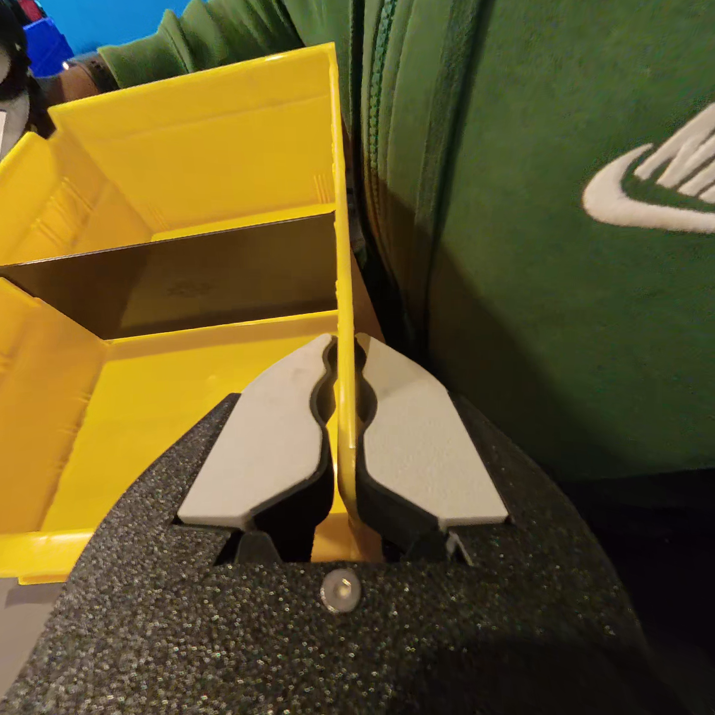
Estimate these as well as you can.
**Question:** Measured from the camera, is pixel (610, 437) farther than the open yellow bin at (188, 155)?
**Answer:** no

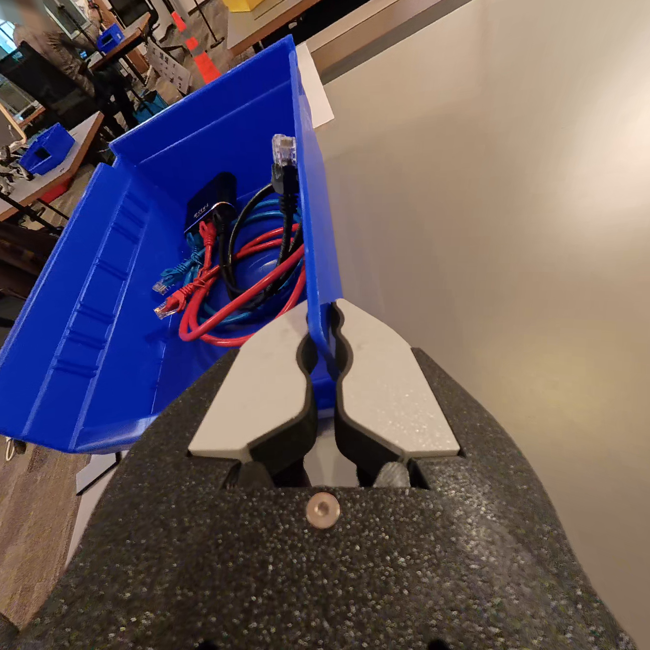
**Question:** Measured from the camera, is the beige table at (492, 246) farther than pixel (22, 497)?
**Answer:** no

